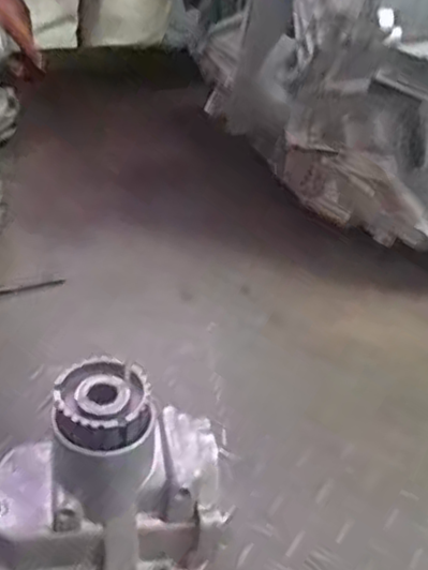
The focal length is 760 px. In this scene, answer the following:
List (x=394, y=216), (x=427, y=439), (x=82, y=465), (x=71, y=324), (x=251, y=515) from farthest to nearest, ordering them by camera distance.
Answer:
(x=394, y=216)
(x=71, y=324)
(x=427, y=439)
(x=251, y=515)
(x=82, y=465)

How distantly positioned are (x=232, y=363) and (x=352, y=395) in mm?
116

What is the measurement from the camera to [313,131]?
838 millimetres

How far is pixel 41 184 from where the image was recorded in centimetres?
96.0

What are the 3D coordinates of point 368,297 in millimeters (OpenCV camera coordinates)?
(166, 14, 820)

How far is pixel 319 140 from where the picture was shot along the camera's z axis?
84.5 cm

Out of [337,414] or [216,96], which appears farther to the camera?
[216,96]

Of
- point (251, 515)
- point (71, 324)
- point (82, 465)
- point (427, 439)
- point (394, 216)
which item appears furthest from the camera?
point (394, 216)

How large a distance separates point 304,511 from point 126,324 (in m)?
0.266

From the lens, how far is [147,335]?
2.389ft

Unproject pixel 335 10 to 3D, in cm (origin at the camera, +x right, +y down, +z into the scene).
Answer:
(9.8, -22.0, 64.9)

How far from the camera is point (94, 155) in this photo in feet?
3.716

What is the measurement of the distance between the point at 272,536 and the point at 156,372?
19.5 centimetres

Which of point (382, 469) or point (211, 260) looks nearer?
point (382, 469)

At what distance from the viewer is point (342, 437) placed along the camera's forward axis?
0.643 meters

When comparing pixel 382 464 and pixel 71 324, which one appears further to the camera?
pixel 71 324

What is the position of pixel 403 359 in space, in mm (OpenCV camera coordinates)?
(186, 74, 740)

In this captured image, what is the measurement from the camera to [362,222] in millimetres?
879

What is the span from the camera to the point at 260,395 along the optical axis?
0.680 meters

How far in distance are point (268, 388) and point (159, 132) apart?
2.053ft

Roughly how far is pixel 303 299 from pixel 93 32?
0.882 m

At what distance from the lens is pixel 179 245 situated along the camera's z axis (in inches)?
35.04

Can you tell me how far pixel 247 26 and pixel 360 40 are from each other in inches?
6.37
